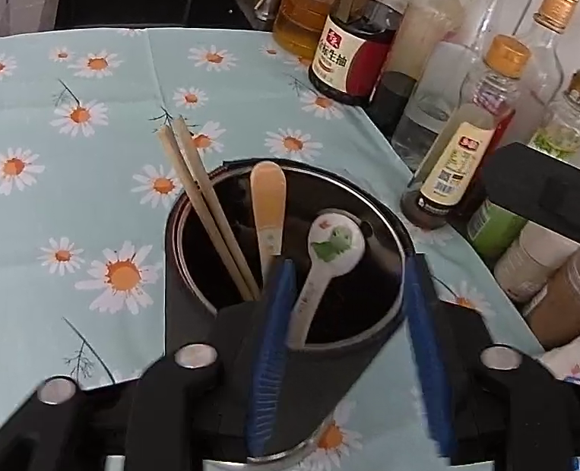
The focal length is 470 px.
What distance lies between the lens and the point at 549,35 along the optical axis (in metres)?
0.337

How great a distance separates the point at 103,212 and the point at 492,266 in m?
0.363

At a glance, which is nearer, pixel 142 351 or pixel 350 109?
pixel 142 351

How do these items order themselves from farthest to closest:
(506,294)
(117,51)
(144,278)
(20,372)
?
(117,51), (506,294), (144,278), (20,372)

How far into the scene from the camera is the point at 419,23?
453mm

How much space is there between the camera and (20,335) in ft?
0.951

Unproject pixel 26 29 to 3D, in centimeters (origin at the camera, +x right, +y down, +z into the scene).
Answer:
(-37.7, -26.2, 53.2)

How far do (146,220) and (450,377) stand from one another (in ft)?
1.129

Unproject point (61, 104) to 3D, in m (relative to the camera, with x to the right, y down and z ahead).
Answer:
(-0.250, -0.129, 0.450)

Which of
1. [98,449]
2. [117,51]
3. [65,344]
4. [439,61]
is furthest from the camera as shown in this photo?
[117,51]

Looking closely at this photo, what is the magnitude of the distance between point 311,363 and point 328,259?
0.084 meters

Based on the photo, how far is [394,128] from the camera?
53.4 centimetres

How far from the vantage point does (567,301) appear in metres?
0.344

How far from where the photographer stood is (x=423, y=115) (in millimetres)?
480

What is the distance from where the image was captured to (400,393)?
0.331 metres

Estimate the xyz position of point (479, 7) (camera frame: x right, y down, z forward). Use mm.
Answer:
(180, -216, 386)

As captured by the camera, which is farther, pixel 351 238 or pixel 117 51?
pixel 117 51

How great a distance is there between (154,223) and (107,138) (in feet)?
0.390

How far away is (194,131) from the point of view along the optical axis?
473 mm

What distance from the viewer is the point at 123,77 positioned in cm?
50.7

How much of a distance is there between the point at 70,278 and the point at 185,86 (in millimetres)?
285

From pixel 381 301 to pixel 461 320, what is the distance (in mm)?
126

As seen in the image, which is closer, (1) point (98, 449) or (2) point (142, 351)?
(1) point (98, 449)
